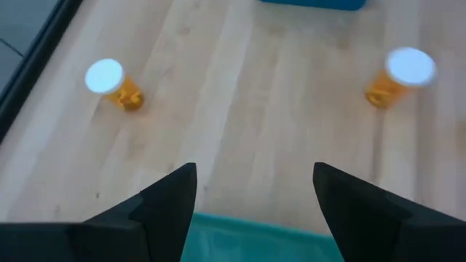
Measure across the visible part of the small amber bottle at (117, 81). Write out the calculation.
Real size ≈ 4.0 cm
Endpoints: (107, 99), (124, 71)
Apparent size = √((124 − 107)² + (99 − 71)²) = 33 px
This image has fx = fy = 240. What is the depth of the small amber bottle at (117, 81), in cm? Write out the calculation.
Depth = focal length × real size / apparent size = 240 × 4.0 / 33 = 29.1 cm
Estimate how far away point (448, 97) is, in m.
0.301
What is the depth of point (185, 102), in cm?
32.4
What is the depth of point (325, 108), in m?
0.307
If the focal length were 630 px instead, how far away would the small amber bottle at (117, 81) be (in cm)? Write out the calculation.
Depth = focal length × real size / apparent size = 630 × 4.0 / 33 = 76.4 cm
